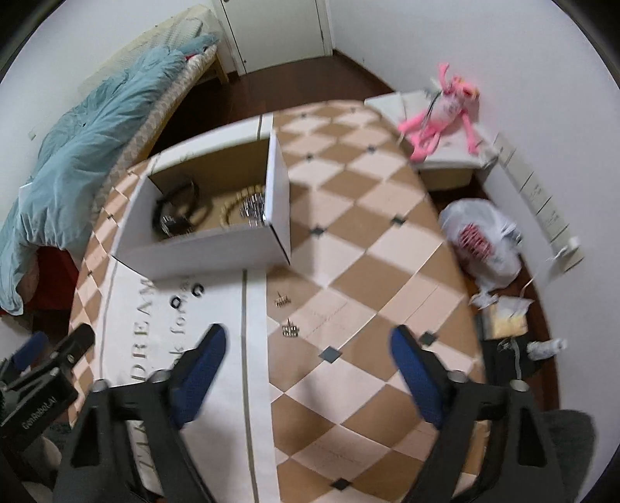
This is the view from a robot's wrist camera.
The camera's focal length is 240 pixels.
| pixel [287, 425] range from camera | 6 inches. |
| pixel [501, 168] z-depth | 20 inches. |
| pixel [266, 317] depth | 8 inches. |
